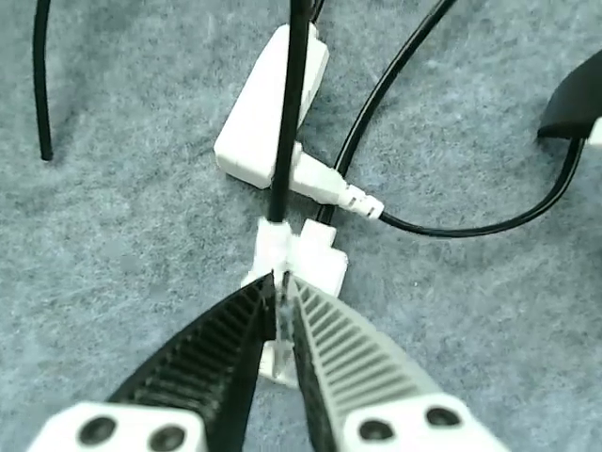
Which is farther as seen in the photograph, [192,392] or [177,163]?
[177,163]

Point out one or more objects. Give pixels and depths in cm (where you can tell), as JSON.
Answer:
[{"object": "black cord", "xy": [293, 94]}, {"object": "outlet socket", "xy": [246, 146], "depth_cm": 12.6}, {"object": "white plug", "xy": [315, 259], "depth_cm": 14.1}]

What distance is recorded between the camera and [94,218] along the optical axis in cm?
15.3

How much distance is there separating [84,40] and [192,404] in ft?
0.432

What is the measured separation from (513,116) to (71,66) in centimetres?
16.1

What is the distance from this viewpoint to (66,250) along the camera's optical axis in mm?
154

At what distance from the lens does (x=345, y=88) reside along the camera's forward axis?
0.510ft

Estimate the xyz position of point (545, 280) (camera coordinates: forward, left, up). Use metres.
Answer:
(0.169, -0.096, -0.022)

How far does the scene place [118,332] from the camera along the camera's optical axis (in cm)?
15.8

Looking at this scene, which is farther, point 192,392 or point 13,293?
point 13,293

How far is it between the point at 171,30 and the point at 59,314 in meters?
0.109

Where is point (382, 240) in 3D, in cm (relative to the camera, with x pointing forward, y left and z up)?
(16.2, -3.1, -0.6)

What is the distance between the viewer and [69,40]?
148 mm

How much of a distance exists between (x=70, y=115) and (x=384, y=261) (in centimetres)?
12.6

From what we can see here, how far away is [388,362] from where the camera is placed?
0.295ft

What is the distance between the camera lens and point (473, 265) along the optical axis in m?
0.166

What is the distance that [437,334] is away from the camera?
0.552ft
